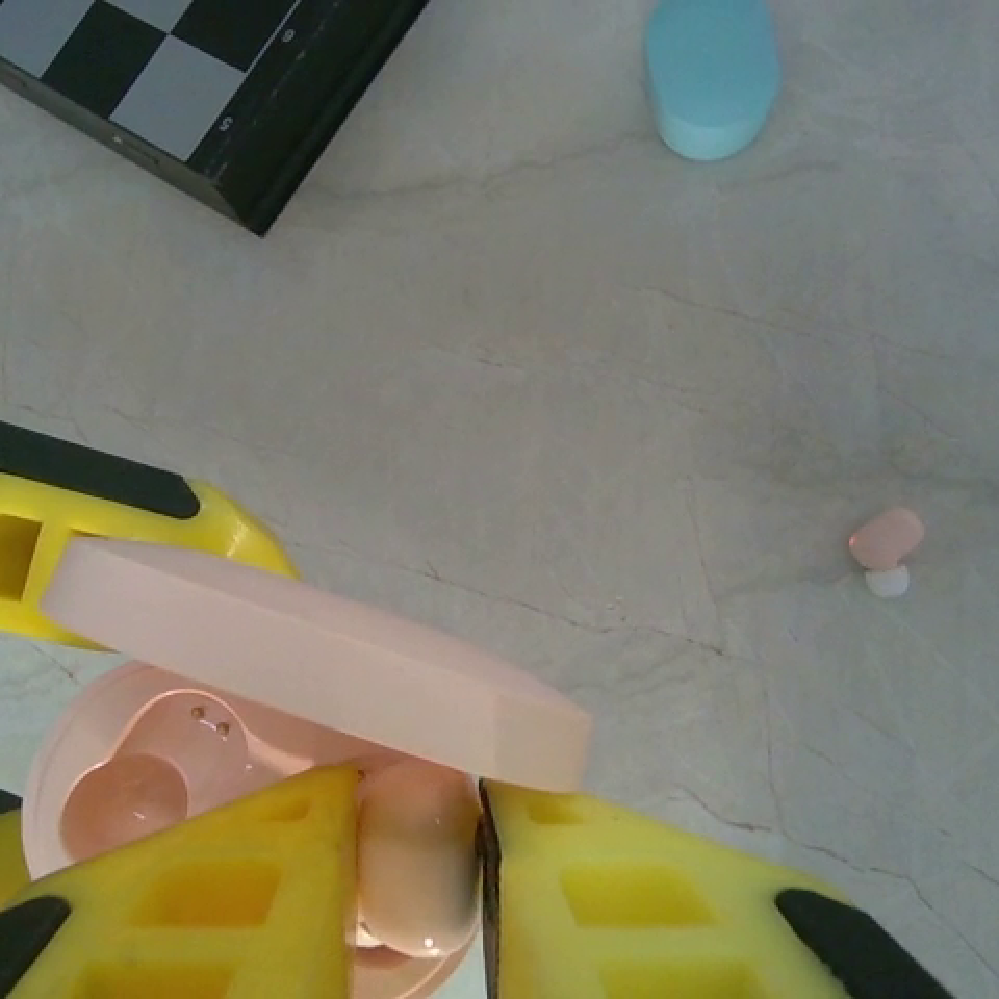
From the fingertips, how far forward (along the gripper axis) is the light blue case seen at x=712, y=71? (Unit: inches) That'd be 9.6 in.
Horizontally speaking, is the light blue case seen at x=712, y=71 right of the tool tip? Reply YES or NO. YES
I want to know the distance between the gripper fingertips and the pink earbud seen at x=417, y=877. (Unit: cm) About 1.1 cm.
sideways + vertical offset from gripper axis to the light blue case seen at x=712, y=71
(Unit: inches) Move 4.0 in right and 3.2 in up.
